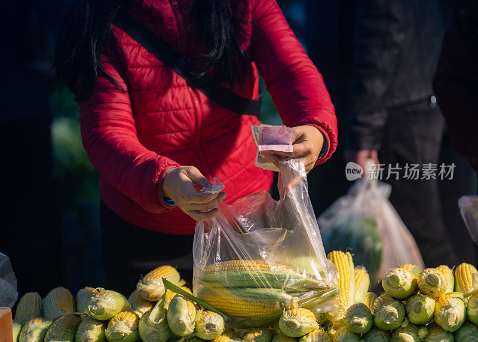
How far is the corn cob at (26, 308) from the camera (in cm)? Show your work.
Edges: (25, 294), (25, 323)
True size ≈ 6.2 cm
Apparent size = 323 - 294 = 29 px
Focal length ≈ 1630 px
Distance = focal length × true size / apparent size = 1630 × 6.2 / 29 = 348.5 cm
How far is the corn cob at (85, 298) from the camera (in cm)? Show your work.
Edges: (87, 286), (78, 312)
True size ≈ 5.6 cm
Apparent size = √((87 - 78)² + (312 - 286)²) = 28 px
Distance = focal length × true size / apparent size = 1630 × 5.6 / 28 = 326.0 cm
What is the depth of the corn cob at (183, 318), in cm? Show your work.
Edges: (178, 294), (178, 335)
True size ≈ 7.9 cm
Apparent size = 335 - 294 = 41 px
Distance = focal length × true size / apparent size = 1630 × 7.9 / 41 = 314.1 cm
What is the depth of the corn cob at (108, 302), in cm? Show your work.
Edges: (87, 305), (130, 305)
True size ≈ 8.4 cm
Apparent size = 130 - 87 = 43 px
Distance = focal length × true size / apparent size = 1630 × 8.4 / 43 = 318.4 cm
